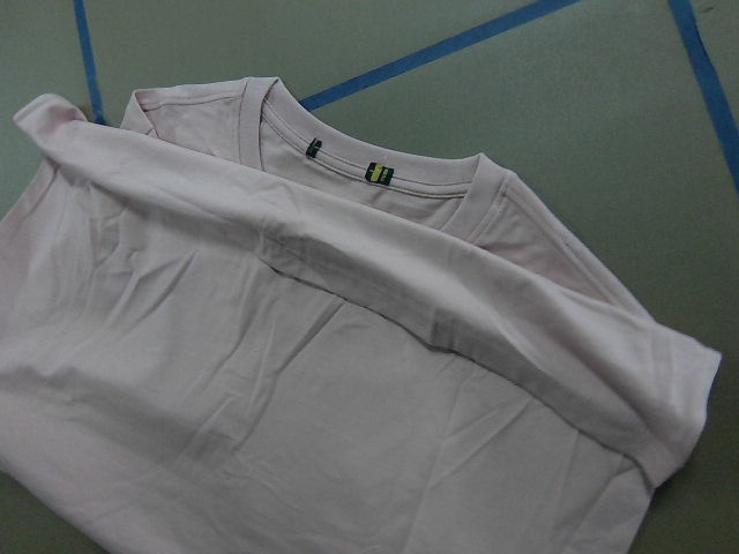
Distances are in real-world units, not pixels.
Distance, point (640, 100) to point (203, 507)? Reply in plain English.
The straight-line distance between point (640, 100) and point (203, 507) is 36.3 centimetres.

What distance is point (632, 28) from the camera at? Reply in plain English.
The image puts point (632, 28) at a depth of 30.0 centimetres.

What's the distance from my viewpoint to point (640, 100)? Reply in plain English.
From where the picture was taken, point (640, 100) is about 29.5 centimetres away.

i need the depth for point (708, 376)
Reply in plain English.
Point (708, 376) appears at a camera distance of 27.0 centimetres.

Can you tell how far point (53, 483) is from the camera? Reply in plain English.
Point (53, 483) lies at roughly 38.2 centimetres from the camera.

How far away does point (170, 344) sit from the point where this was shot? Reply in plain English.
The distance between the camera and point (170, 344) comes out to 37.2 centimetres.

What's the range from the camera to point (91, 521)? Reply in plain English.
Point (91, 521) sits 36.6 centimetres from the camera.

